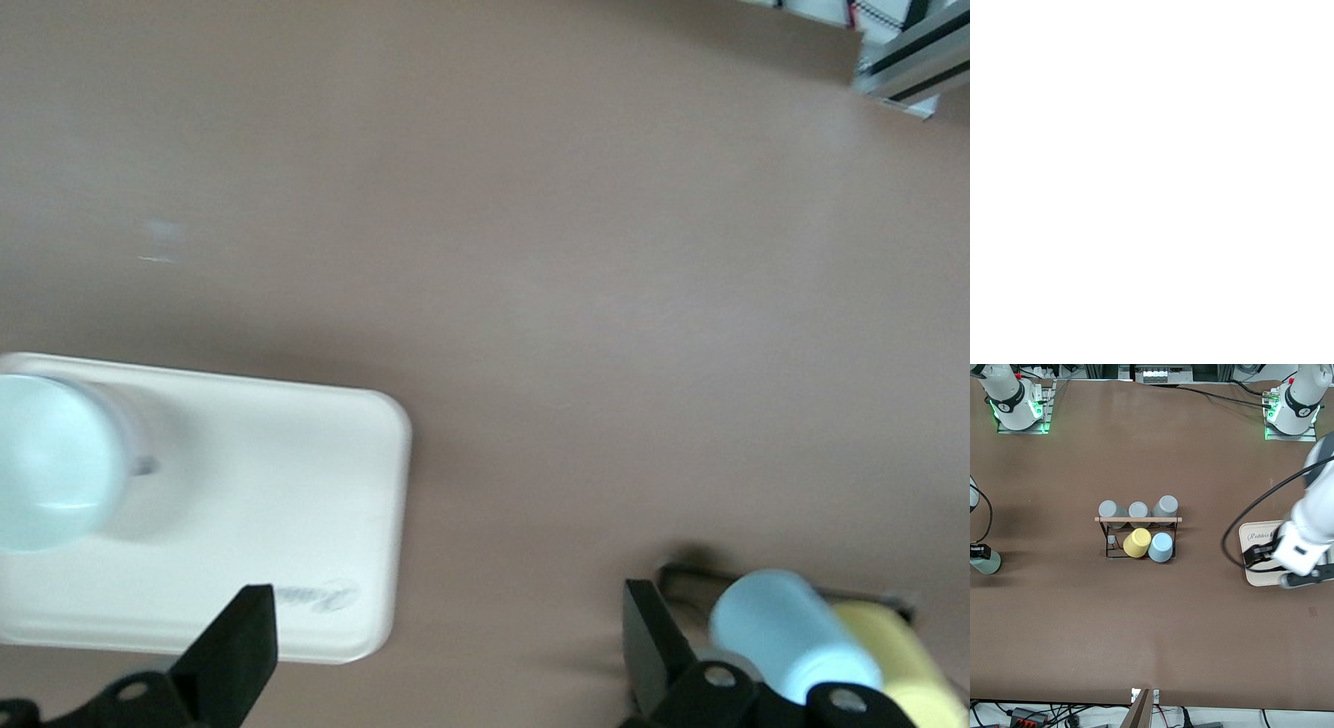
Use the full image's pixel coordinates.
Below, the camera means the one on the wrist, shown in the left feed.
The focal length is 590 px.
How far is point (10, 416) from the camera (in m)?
0.412
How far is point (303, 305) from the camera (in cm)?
44.5
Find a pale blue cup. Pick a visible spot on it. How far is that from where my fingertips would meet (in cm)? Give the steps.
Where the fingertips would meet: at (453, 592), depth: about 16.4 cm
Pale blue cup: at (58, 461), depth: about 42.7 cm
Ahead = object depth - fingertip depth = 42.7 - 16.4 = 26.3 cm
Right of the fingertips: about -30.6 cm
Down from the fingertips: about 0.4 cm
Total distance = sqrt(ahead^2 + right^2 + down^2) = sqrt(26.3^2 + (-30.6)^2 + 0.4^2) = 40.4 cm
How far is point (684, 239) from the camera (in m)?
0.465
